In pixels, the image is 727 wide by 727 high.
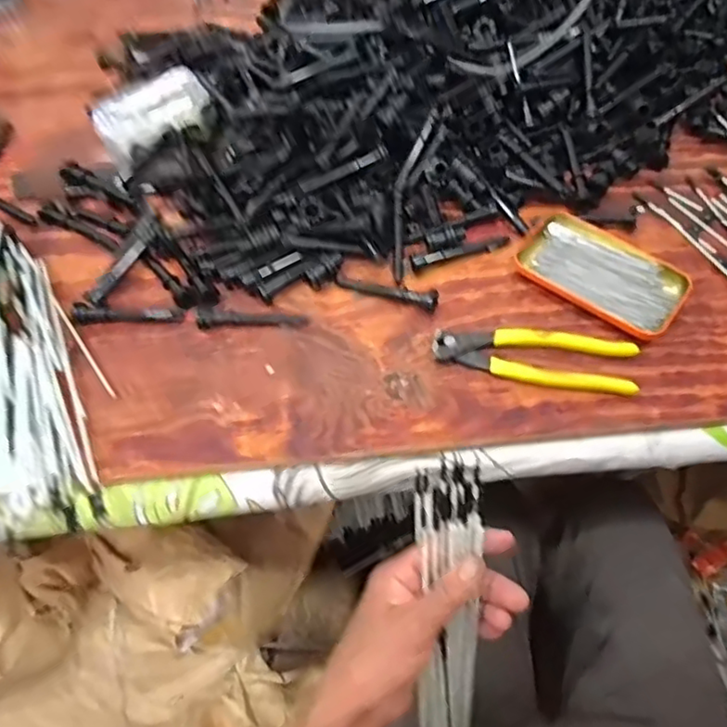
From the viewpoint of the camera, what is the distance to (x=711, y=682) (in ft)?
1.832

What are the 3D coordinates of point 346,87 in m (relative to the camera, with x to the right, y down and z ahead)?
(-0.013, -0.278, 0.636)

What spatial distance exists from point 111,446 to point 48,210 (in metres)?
0.281

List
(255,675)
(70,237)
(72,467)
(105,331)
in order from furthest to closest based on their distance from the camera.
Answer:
1. (255,675)
2. (70,237)
3. (105,331)
4. (72,467)

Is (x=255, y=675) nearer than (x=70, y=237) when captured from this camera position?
No

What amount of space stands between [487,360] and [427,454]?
0.095 metres

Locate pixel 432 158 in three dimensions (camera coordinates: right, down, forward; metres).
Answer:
(0.070, -0.198, 0.598)

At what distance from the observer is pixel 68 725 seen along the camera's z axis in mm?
947

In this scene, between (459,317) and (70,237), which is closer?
(459,317)

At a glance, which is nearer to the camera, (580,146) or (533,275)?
(533,275)

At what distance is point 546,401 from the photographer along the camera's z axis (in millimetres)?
488

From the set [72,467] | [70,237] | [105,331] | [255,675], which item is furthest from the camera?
[255,675]

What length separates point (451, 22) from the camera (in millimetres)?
636

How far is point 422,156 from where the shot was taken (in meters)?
0.597

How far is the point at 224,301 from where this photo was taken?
1.920ft

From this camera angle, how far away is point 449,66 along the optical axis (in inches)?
24.81

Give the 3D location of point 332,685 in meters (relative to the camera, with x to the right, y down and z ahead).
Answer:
(-0.016, 0.192, 0.373)

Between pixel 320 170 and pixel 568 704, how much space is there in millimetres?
560

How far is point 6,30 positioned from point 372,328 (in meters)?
0.706

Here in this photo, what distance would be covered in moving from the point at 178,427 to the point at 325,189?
258 millimetres

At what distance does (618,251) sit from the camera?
54.5 cm

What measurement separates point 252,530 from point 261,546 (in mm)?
25

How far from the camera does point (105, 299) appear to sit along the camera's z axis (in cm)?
60.2
